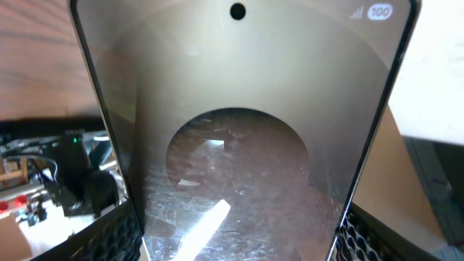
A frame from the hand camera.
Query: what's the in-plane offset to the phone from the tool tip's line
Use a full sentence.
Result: Lining up the fingers on the phone means moving them 3 millimetres to the right and 55 millimetres up.
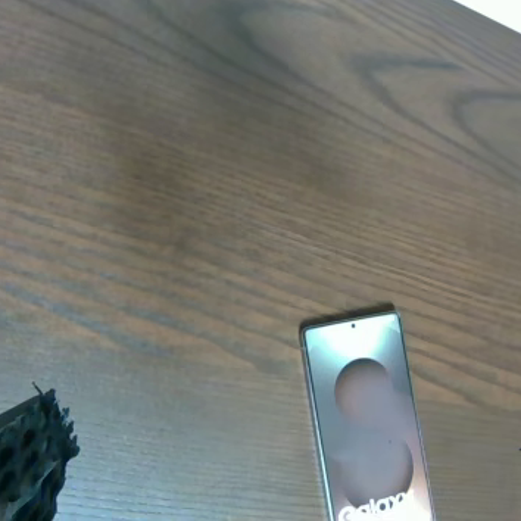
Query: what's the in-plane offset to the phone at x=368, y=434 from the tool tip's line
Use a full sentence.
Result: Lining up the fingers on the phone at x=368, y=434 means moving them 54 millimetres to the right and 190 millimetres down.
